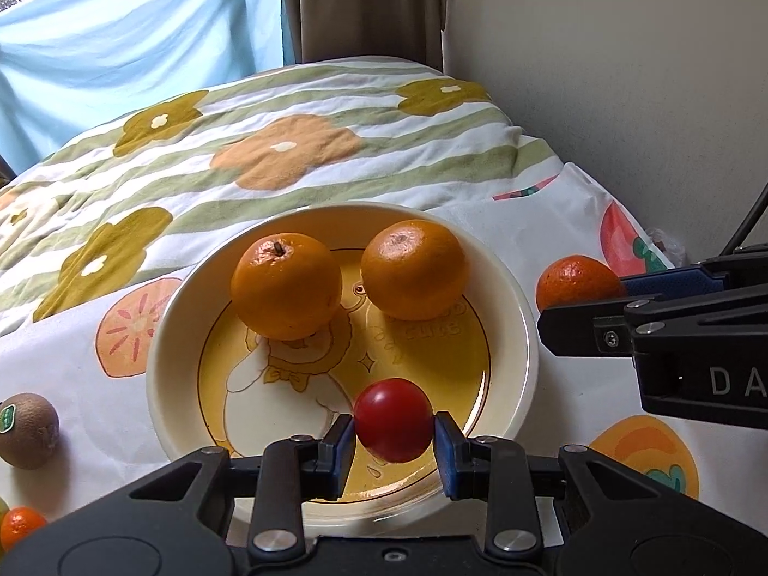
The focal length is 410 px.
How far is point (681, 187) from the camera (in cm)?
58.2
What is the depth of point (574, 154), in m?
0.83
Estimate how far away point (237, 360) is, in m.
0.22
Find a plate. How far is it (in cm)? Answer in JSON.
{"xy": [237, 390], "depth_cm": 20.6}
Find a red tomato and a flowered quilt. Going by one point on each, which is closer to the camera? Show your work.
Red tomato: pixel (391, 412), depth ≈ 13.9 cm
Flowered quilt: pixel (143, 193), depth ≈ 62.7 cm
Depths: 13.9 < 62.7
Closer: red tomato
